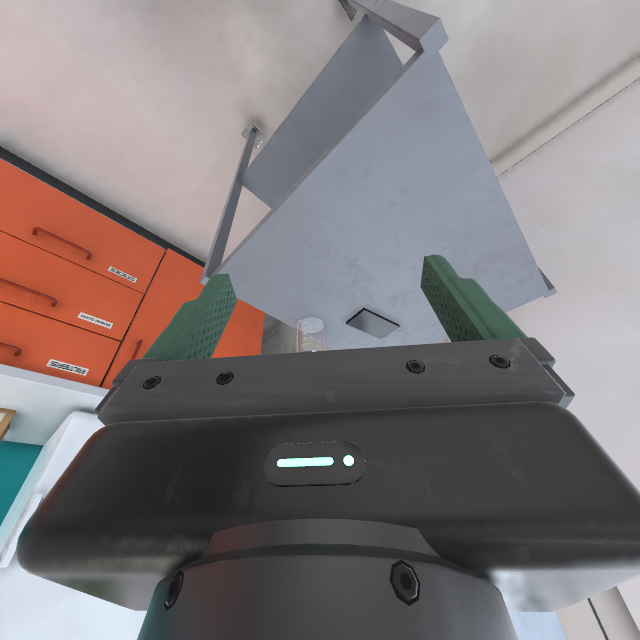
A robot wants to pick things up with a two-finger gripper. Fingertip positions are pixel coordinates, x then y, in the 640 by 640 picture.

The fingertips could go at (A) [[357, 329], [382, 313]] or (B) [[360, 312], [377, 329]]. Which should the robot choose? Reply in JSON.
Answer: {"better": "A", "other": "too_narrow"}

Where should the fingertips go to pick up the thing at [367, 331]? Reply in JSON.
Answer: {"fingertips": [[361, 332], [386, 314]]}

